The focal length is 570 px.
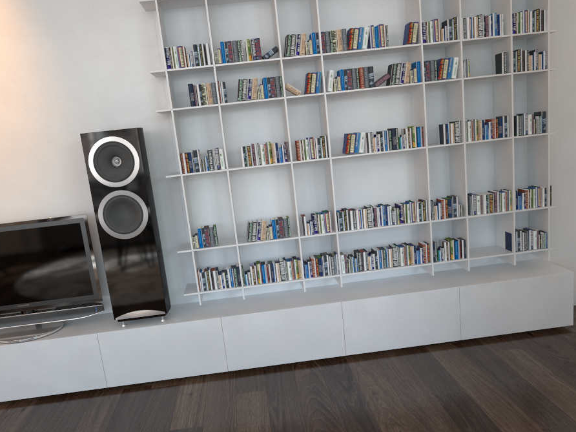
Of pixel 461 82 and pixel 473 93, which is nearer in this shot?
pixel 461 82

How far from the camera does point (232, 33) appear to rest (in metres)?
3.11

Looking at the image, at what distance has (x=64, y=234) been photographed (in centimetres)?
298

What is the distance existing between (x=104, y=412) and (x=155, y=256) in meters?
0.81

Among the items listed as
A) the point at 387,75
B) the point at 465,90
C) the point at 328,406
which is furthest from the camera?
the point at 465,90

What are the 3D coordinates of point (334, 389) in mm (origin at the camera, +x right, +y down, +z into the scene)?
(226, 838, 2702)

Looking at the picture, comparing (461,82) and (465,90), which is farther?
(465,90)

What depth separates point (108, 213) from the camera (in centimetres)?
286

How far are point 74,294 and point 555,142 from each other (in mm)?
2835

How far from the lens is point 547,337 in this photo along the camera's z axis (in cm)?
306

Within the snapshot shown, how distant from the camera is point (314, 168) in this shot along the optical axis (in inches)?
128

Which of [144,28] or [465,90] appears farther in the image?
[465,90]

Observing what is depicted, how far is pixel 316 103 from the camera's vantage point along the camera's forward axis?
126 inches

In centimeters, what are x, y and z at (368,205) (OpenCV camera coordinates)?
(46, -6, 330)

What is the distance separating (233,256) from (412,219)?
1.03m

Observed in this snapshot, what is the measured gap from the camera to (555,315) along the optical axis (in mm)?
3121

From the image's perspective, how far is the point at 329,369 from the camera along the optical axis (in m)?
2.94

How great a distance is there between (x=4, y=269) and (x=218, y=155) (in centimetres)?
127

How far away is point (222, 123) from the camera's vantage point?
294cm

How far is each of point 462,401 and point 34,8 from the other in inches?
112

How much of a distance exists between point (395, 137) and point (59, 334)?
6.71 ft

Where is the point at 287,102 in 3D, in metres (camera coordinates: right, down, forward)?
(0.00, -0.61, 3.18)

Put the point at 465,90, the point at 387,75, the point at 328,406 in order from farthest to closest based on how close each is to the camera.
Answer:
the point at 465,90
the point at 387,75
the point at 328,406
